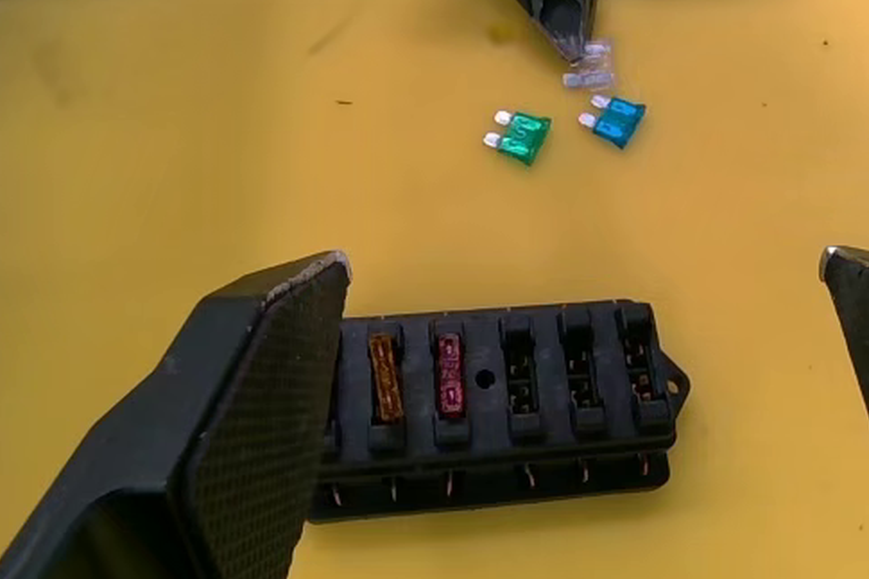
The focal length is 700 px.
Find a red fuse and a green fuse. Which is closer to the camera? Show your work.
Red fuse: pixel (450, 371), depth ~ 16.4 cm
Green fuse: pixel (522, 138), depth ~ 23.2 cm
Comparison: 16.4 < 23.2
Closer to the camera: red fuse
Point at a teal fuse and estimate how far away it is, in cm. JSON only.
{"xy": [615, 117], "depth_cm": 23.8}
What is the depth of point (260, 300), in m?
0.075
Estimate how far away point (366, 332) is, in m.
0.172
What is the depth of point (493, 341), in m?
0.174
